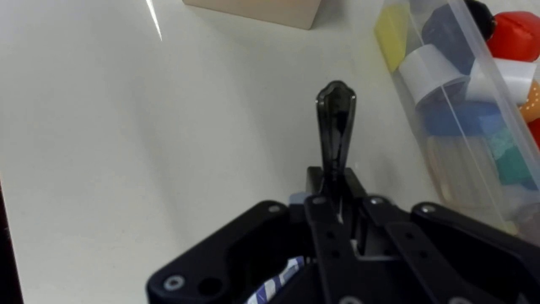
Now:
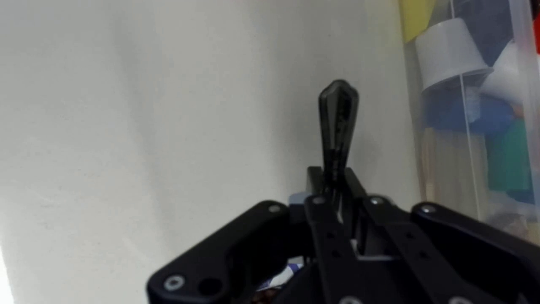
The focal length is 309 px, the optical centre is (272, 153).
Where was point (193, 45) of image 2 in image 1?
[215, 101]
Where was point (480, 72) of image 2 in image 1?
[458, 81]
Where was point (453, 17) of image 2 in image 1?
[423, 44]
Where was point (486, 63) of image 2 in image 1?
[461, 72]
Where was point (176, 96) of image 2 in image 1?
[206, 142]
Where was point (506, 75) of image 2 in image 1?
[482, 82]
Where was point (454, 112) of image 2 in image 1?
[447, 119]
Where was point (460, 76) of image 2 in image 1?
[441, 87]
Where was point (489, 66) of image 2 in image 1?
[465, 74]
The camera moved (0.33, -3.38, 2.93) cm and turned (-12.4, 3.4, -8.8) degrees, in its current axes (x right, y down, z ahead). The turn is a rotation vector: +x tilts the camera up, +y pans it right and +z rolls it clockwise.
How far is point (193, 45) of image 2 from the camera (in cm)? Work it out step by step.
In image 1: (215, 101)
Lens distortion: small
Without the rotation = (215, 101) rotated by (12.4, -3.4, 8.8) degrees = (206, 17)
Shift in y = 17 − 45 = -28 px
Pixels from centre = 17 − 153 = -136 px
Depth = (focal length × move down − pixels from centre × move ahead) ÷ shift = (309 × (-3.38) − (-136) × 2.93) ÷ (-28) = (-1044.42 − (-398.48)) ÷ (-28) = -645.94 ÷ (-28) = 23.1 cm
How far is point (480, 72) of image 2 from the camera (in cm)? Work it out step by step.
In image 1: (458, 81)
Lens distortion: small
Without the rotation = (458, 81) rotated by (12.4, -3.4, 8.8) degrees = (459, 40)
Shift in y = 40 − 72 = -32 px
Pixels from centre = 40 − 153 = -113 px
Depth = (focal length × move down − pixels from centre × move ahead) ÷ shift = (309 × (-3.38) − (-113) × 2.93) ÷ (-32) = (-1044.42 − (-331.09)) ÷ (-32) = -713.33 ÷ (-32) = 22.3 cm
